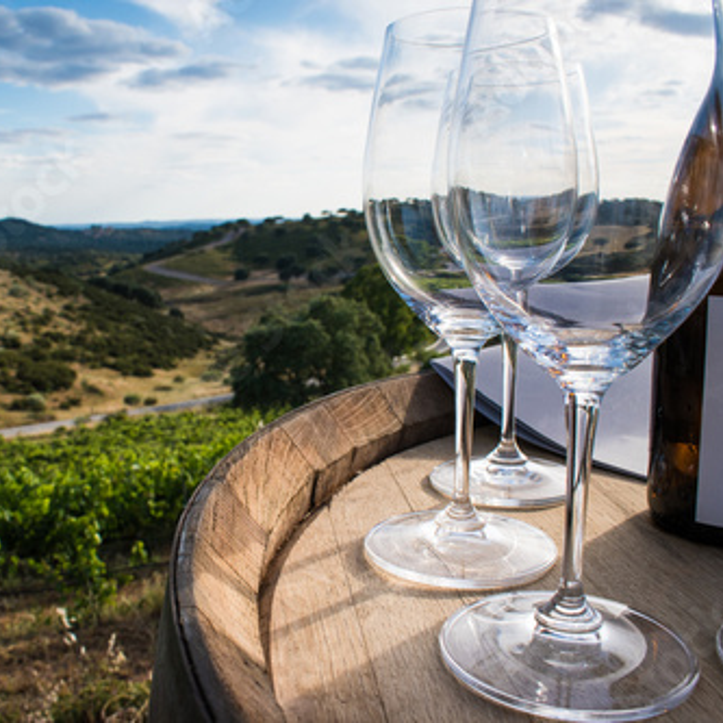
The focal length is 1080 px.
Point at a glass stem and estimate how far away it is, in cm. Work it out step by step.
Pixel: (574, 533)
Edge pixels: (567, 635), (582, 394)
Size in the image = √((582 − 567)² + (635 − 394)²) = 241 px
True size ≈ 7.3 cm
Depth = focal length × true size ÷ size in the image = 1080 × 7.3 ÷ 241 = 32.7 cm
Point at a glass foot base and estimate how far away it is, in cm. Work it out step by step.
Pixel: (567, 663)
Edge pixels: (439, 643), (698, 680)
Size in the image = √((698 − 439)² + (680 − 643)²) = 262 px
True size ≈ 7.6 cm
Depth = focal length × true size ÷ size in the image = 1080 × 7.6 ÷ 262 = 31.3 cm
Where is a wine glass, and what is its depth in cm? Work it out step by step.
Pixel: (439, 307)
Edge pixels: (400, 20), (465, 585)
Size in the image = √((465 − 400)² + (585 − 20)²) = 569 px
True size ≈ 21.8 cm
Depth = focal length × true size ÷ size in the image = 1080 × 21.8 ÷ 569 = 41.4 cm
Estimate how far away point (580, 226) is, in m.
0.309
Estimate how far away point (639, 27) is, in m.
0.301
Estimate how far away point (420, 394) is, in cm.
56.7
